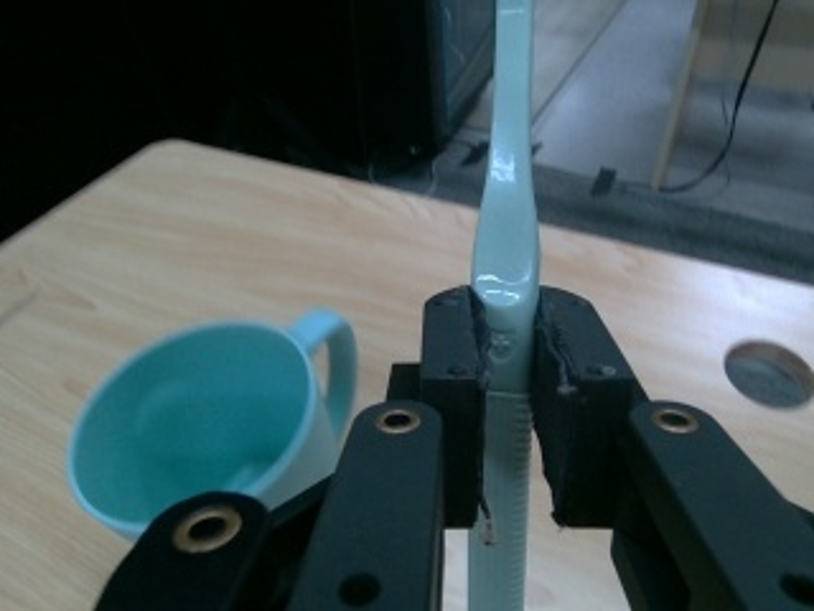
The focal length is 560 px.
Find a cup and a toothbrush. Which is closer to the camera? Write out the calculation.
Cup: at (194, 441), depth ≈ 24.8 cm
Toothbrush: at (504, 255), depth ≈ 9.6 cm
Depths: 9.6 < 24.8
Answer: toothbrush
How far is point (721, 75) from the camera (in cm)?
126.3
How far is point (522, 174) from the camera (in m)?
0.099
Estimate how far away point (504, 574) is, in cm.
10.8
